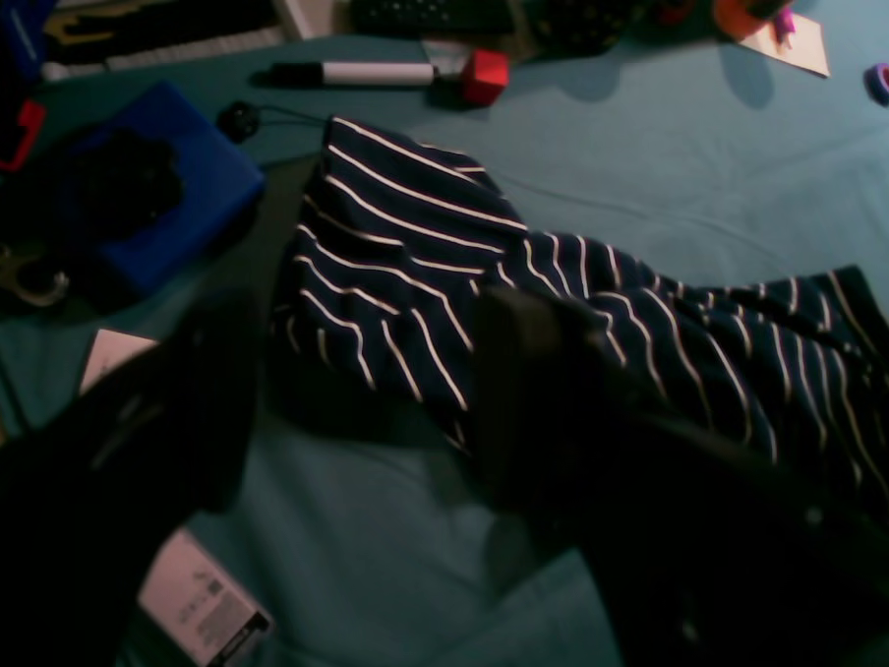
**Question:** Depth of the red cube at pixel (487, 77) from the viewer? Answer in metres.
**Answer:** 0.445 metres

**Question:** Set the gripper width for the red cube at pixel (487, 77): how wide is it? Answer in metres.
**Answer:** 0.040 metres

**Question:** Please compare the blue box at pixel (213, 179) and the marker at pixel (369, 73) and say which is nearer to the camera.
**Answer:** the blue box

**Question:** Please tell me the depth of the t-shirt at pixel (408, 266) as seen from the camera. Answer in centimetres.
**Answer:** 38.3 centimetres

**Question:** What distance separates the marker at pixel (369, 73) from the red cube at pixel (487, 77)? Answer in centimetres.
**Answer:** 9.9 centimetres

